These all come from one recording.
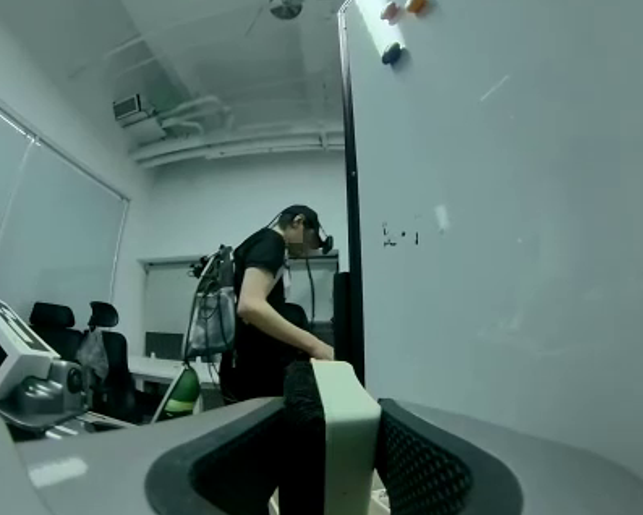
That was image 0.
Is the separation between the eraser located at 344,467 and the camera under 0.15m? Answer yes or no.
yes

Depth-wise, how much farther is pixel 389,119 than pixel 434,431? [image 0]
roughly 0.173m

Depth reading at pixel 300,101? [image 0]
roughly 2.338m

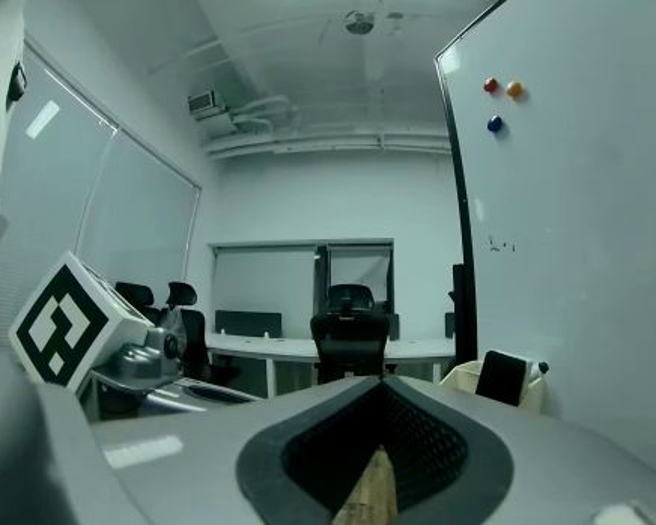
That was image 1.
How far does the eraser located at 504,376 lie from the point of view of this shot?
roughly 0.180m

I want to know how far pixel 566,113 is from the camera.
roughly 0.171m

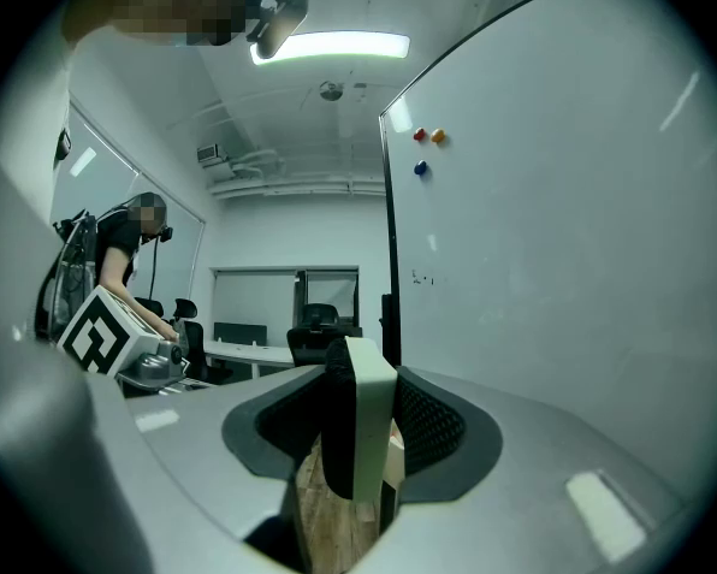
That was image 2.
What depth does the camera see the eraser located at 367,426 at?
roughly 0.086m

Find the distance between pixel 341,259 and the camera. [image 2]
roughly 2.284m

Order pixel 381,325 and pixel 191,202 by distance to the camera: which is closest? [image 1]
pixel 381,325

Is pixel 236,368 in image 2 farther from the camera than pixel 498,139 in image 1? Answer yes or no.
yes

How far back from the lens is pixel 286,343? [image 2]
roughly 2.156m

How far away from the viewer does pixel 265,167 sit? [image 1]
roughly 2.711m

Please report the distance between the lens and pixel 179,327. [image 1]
roughly 1.700m

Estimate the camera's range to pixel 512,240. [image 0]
roughly 0.117m

